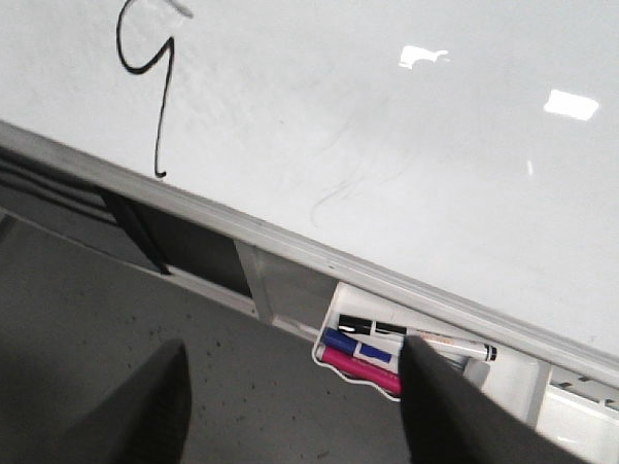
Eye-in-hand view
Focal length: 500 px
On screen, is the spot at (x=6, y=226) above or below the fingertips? above
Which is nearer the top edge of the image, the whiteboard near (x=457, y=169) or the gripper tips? the whiteboard near (x=457, y=169)
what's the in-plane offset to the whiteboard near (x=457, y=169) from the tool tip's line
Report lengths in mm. right 96 mm, up 5 mm
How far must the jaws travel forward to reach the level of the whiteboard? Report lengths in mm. 184 mm
